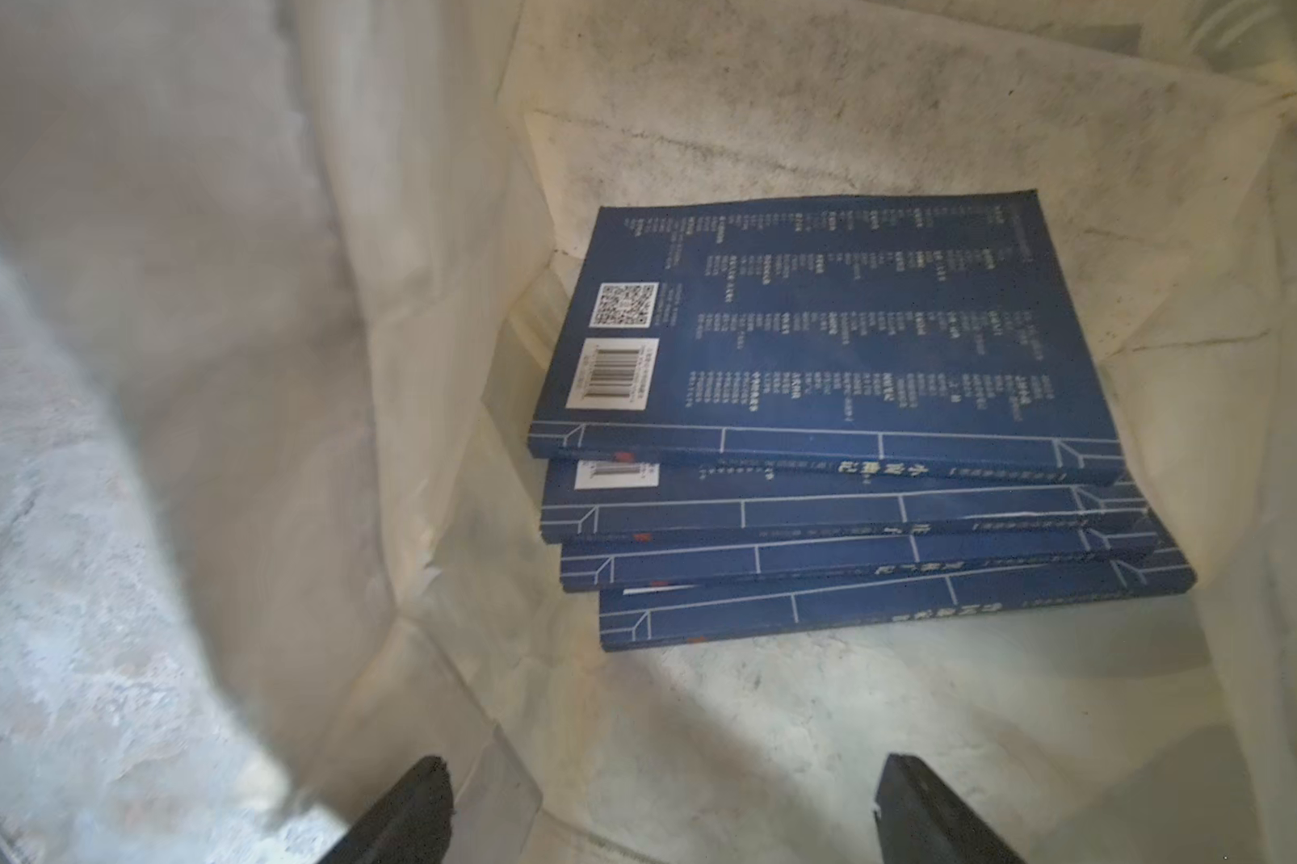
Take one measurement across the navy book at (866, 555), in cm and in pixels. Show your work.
True size ~ 18.2 cm
Edges: (560, 567), (1156, 545)
Apparent size = sqrt((1156 - 560)**2 + (567 - 545)**2) = 596 px
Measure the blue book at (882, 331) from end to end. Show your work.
True size ~ 17.4 cm
Edges: (565, 322), (1083, 338)
Apparent size = sqrt((1083 - 565)**2 + (338 - 322)**2) = 518 px
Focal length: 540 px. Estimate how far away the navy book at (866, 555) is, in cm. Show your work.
Depth = focal length * true size / apparent size = 540 * 18.2 / 596 = 16.5 cm
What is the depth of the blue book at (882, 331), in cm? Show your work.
Depth = focal length * true size / apparent size = 540 * 17.4 / 518 = 18.1 cm
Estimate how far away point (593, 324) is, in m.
0.20
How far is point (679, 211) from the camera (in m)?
0.23
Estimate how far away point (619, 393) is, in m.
0.18
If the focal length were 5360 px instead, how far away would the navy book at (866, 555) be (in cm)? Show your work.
Depth = focal length * true size / apparent size = 5360 * 18.2 / 596 = 163.7 cm
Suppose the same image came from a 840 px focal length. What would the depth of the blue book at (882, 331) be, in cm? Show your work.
Depth = focal length * true size / apparent size = 840 * 17.4 / 518 = 28.2 cm
